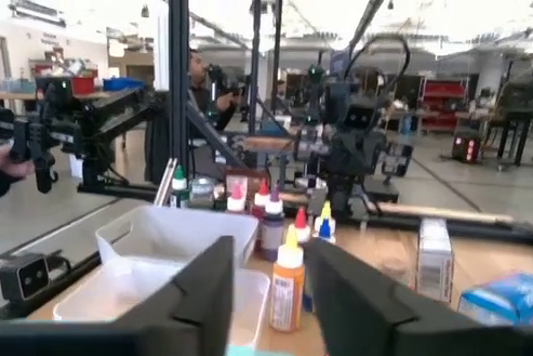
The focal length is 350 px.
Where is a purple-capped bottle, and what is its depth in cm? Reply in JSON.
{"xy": [272, 218], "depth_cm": 54.2}
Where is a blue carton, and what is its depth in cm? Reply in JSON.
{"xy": [520, 299], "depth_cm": 23.8}
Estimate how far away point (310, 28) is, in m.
4.090
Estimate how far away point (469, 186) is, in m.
4.003
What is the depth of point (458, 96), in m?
4.703
